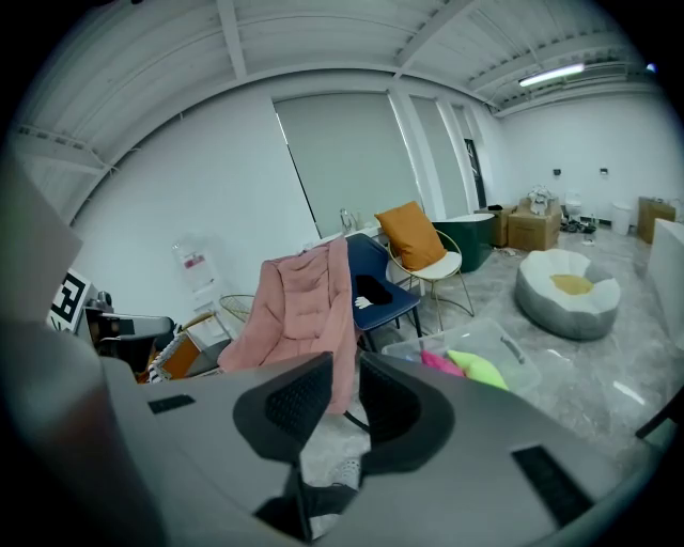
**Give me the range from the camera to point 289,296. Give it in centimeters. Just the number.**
98.1

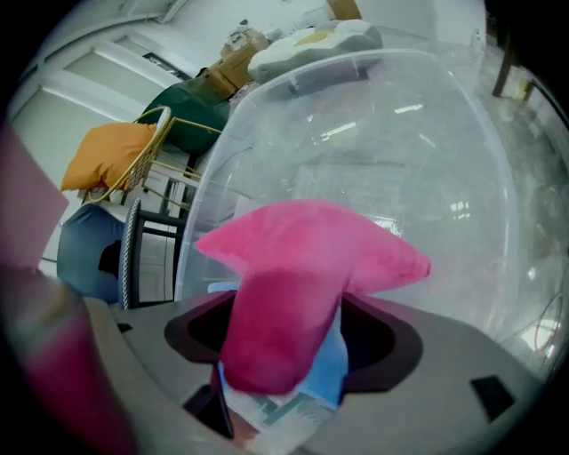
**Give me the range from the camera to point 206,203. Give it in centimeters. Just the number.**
25.9

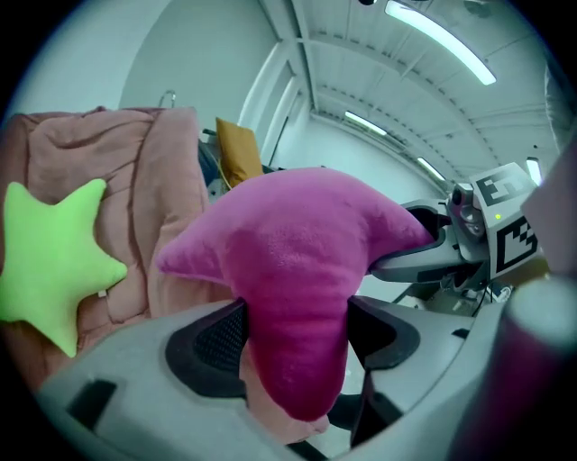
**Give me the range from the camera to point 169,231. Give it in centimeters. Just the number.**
18.9

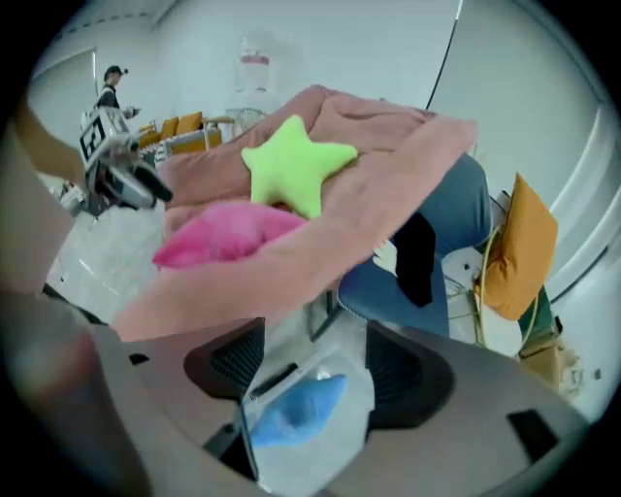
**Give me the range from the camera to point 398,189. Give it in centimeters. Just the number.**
16.5

